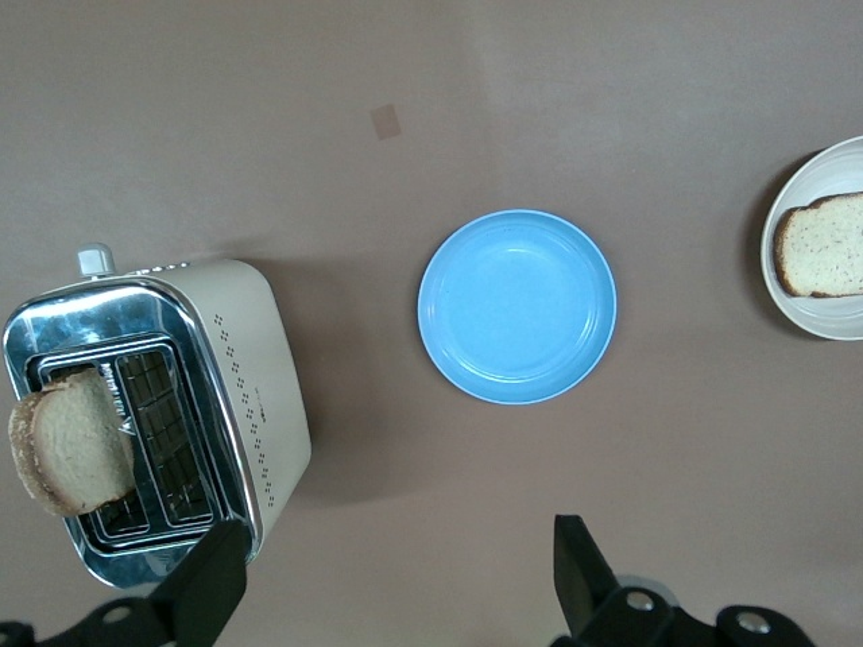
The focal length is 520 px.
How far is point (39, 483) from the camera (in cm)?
35.1
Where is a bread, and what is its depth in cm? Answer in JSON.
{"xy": [70, 445], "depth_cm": 36.9}
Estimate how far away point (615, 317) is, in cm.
52.8
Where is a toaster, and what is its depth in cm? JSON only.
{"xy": [184, 340], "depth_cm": 37.5}
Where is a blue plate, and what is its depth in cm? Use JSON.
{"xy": [517, 290], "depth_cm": 53.9}
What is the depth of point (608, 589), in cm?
11.3
